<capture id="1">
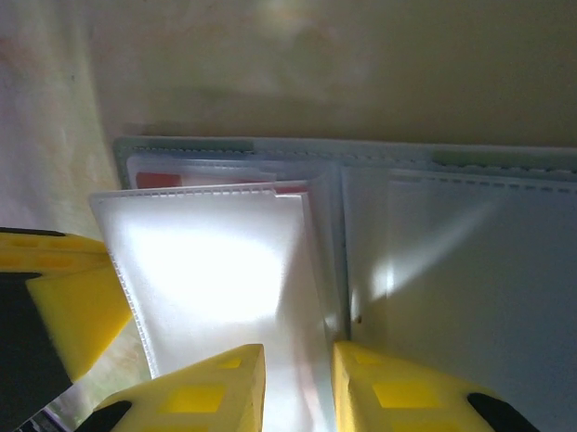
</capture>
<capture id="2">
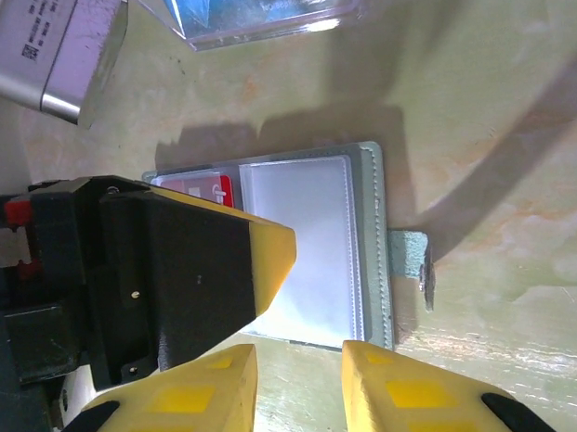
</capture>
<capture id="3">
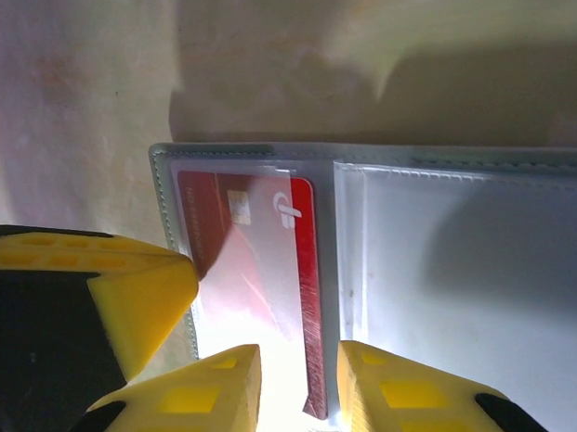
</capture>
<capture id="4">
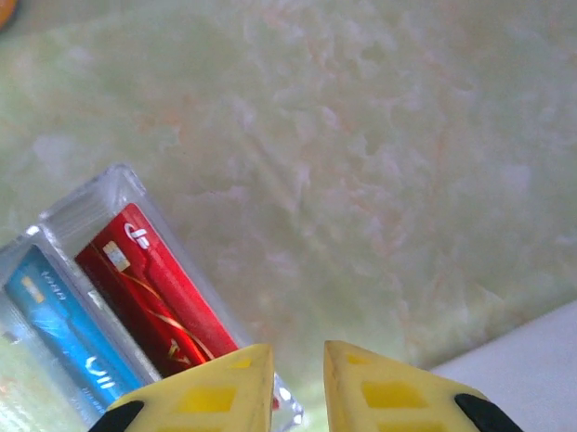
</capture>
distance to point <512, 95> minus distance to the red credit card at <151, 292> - 8.5 cm
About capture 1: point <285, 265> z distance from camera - 9.1 cm
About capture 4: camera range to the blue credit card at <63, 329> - 13.7 cm
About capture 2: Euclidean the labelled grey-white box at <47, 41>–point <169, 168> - 13.5 cm
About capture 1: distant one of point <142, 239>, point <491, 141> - Point <142, 239>
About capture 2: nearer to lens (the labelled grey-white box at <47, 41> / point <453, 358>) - The labelled grey-white box at <47, 41>
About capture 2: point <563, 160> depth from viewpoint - 13.0 cm
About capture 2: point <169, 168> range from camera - 23.4 cm
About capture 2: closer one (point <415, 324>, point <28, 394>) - Point <28, 394>
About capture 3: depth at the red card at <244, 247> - 11.8 cm
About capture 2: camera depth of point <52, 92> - 10.4 cm
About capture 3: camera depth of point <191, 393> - 7.1 cm
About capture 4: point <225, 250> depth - 17.8 cm
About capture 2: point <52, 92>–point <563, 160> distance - 17.1 cm
